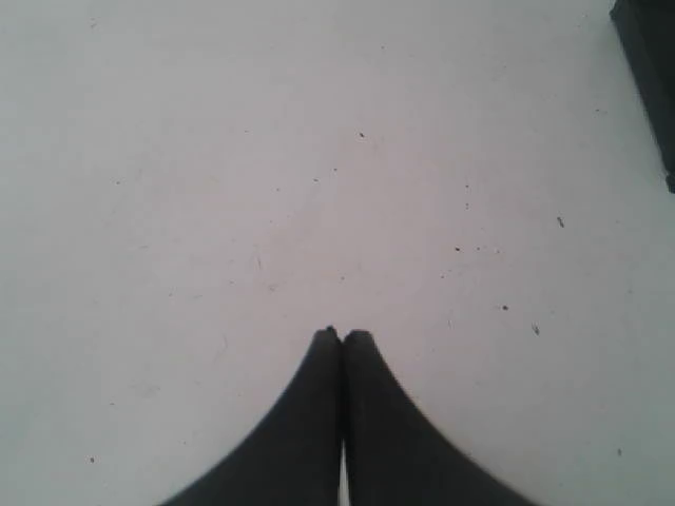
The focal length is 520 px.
Say whether the speckled white table seen at [265, 190] is located less than 100 millimetres from the camera that shot this.
no
Is pixel [476, 280] or pixel [136, 373] the nearer one? Reply in plain English.
pixel [136, 373]
Please verify whether the lens is less than 91 millimetres from pixel [203, 428].
no
How far does the camera sit from pixel [49, 117]? Reply in plain English.
About 314 millimetres.
Can you tell how far pixel [275, 199] is from the camera? Reply in plain English.
I'd estimate 274 millimetres.
how far away is pixel [136, 373] from the speckled white table seen at [265, 190]
Reply in plain English.
I get 113 millimetres.
